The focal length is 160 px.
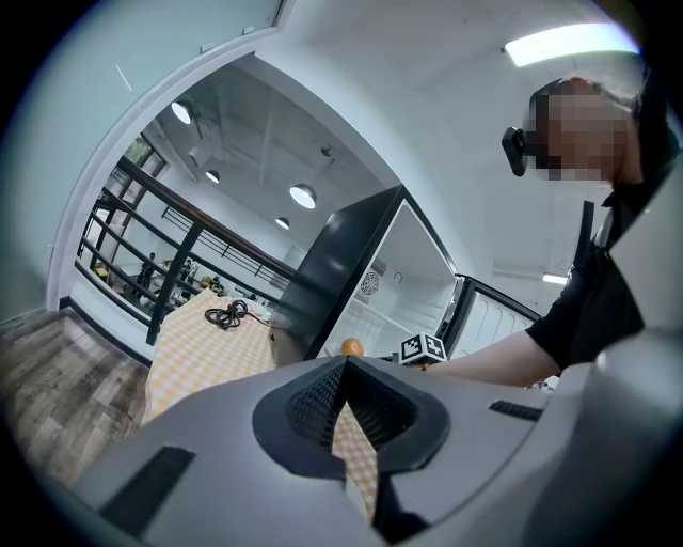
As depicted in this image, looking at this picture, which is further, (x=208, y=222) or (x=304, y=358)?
(x=208, y=222)

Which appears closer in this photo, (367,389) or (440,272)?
(367,389)

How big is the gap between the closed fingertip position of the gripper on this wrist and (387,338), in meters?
0.553

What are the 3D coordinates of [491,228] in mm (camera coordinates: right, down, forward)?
(3181, -1013, 2669)

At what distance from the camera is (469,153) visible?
1.806 metres

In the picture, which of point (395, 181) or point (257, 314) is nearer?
point (257, 314)

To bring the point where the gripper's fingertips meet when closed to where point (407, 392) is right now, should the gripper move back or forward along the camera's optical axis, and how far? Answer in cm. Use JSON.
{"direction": "back", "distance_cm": 5.1}

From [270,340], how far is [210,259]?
6.065 meters

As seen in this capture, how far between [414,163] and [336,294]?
1.814 meters

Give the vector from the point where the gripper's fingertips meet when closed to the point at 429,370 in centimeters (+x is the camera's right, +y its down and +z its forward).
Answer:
(16.6, 14.0, 16.6)

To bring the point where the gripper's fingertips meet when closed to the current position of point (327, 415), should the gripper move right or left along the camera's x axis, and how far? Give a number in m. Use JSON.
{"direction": "left", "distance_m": 0.018}

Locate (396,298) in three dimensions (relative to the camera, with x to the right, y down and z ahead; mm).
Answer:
(222, 99, 654)

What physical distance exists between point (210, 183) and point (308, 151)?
305.9cm

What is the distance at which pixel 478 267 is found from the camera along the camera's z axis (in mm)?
2634

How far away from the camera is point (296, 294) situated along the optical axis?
452 mm

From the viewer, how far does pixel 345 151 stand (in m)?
2.319

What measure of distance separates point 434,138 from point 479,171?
127.9 cm

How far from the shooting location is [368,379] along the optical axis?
82 mm

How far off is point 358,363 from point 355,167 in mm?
3144

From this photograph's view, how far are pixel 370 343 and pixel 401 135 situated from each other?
74.87 inches

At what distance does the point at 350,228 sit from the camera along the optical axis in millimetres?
399

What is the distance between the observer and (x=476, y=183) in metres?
2.113

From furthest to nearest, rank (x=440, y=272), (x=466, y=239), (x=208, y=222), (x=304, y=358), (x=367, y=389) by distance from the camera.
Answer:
(x=466, y=239)
(x=208, y=222)
(x=440, y=272)
(x=304, y=358)
(x=367, y=389)

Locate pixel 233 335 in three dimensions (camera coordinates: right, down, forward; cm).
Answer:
(-27.3, 15.1, 34.0)

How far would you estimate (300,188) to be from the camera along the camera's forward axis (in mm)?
2400

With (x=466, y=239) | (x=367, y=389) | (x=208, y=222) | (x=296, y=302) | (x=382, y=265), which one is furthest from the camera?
(x=466, y=239)

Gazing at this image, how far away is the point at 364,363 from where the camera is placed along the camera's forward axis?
3.71 inches
